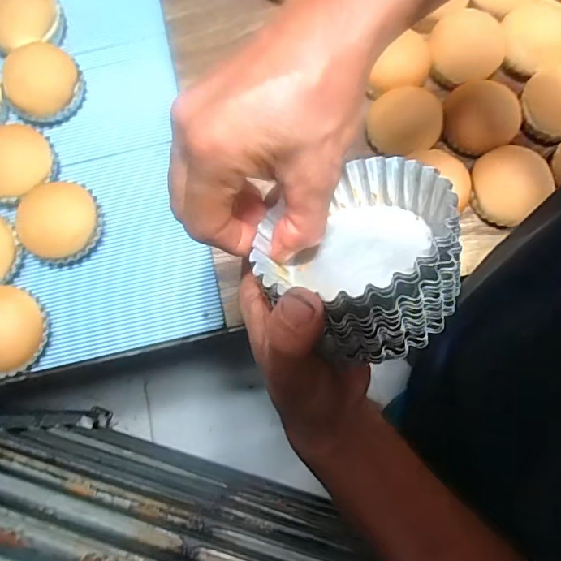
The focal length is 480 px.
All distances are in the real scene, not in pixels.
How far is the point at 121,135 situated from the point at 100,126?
30 millimetres

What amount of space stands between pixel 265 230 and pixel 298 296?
2.86 inches

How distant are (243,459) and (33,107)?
36.09 inches

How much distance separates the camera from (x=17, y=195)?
0.554 metres

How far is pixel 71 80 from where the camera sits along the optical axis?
583 millimetres

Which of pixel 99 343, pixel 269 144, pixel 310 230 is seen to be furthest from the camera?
pixel 99 343

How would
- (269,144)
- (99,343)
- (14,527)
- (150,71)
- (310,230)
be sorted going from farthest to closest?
(150,71) > (99,343) > (14,527) > (310,230) > (269,144)

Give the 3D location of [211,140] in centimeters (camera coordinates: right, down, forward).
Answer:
(-2.9, -5.9, 20.1)

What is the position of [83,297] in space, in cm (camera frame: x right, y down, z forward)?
(-23.3, 2.0, 56.1)

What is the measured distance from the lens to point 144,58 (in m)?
0.623

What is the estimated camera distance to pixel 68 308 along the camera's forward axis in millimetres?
556

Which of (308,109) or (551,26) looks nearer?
(308,109)

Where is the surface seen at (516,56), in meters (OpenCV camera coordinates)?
(0.295, -0.280, 0.597)

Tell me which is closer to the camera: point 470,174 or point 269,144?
point 269,144

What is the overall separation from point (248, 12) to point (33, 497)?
0.690 meters

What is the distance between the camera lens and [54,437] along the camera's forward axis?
89.3 centimetres

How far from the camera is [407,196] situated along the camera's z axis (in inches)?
10.29

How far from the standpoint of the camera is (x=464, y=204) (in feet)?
1.946

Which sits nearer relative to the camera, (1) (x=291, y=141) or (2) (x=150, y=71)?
(1) (x=291, y=141)

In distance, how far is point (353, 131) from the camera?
22.7 centimetres

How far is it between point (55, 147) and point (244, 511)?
2.001 ft

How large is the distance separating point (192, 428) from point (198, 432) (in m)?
0.019

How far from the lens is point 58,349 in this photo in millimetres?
543
